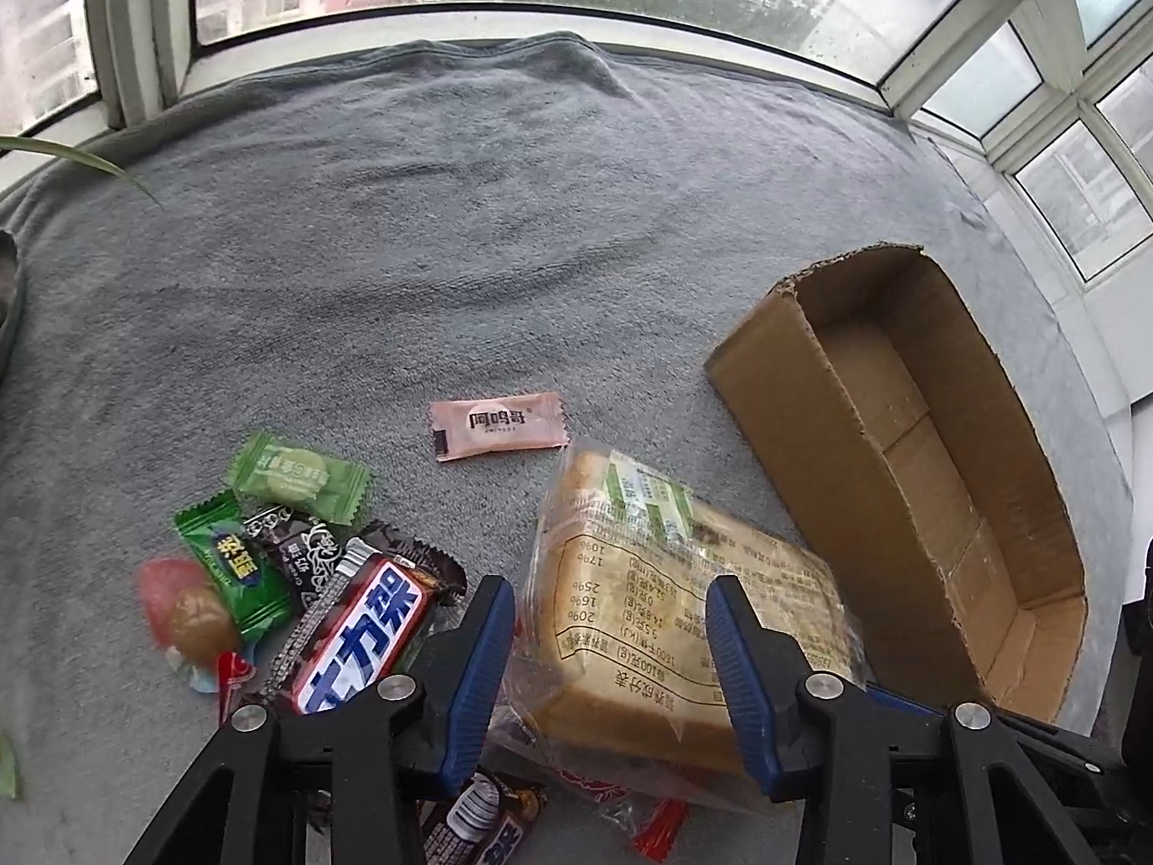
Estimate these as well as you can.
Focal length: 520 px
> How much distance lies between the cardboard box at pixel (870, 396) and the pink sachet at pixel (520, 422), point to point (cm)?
20.1 cm
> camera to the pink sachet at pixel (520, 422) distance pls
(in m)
0.186 m
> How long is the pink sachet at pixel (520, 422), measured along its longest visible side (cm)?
4.9 cm
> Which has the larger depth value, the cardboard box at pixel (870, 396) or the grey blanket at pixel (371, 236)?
the cardboard box
